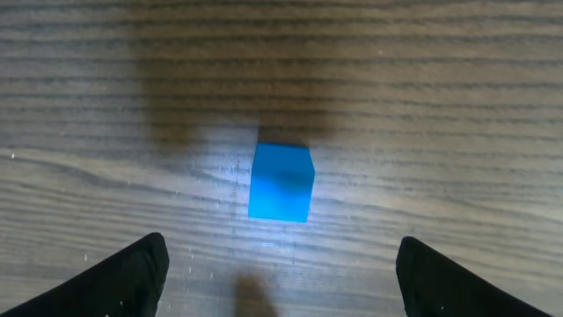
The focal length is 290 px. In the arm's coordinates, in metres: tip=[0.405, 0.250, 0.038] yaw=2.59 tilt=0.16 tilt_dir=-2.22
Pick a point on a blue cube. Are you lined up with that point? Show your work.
Blue cube: pixel (282, 180)
Going straight down, the gripper lands at: (280, 211)
Error right in the image ≈ 0.001 m
Error up in the image ≈ 0.014 m
Image right, in the arm's axes = (cos(yaw), sin(yaw)) = (cos(2.59), sin(2.59)) = (-0.852, 0.524)
Image up, in the arm's axes = (-sin(yaw), cos(yaw)) = (-0.524, -0.852)
Move = error right × image right + error up × image up = 0.001 × (-0.852, 0.524) + 0.014 × (-0.524, -0.852) = (-0.008, -0.011) m
Target = tip + move = (0.405, 0.250) + (-0.008, -0.011) = (0.397, 0.239) m
Distance to move = √((-0.008)² + (-0.011)²) = 0.014 m
Lined up (within 0.02 m)? 0.014 < 0.02, so yes
